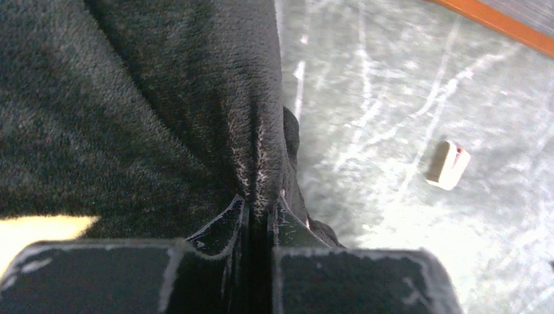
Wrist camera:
In camera coordinates, the point at (x=82, y=294) has a depth of 0.031 m.
The additional distance from the camera to the point at (x=406, y=136), beyond the point at (x=102, y=36), is 0.245 m.
From the point at (x=102, y=36) to the point at (x=233, y=61) it is 0.073 m.
In terms of distance to the camera, between the point at (x=410, y=173) and the point at (x=233, y=61) the larger belongs to the point at (x=410, y=173).
Out of the point at (x=90, y=103) and the point at (x=541, y=195), the one further from the camera is the point at (x=541, y=195).
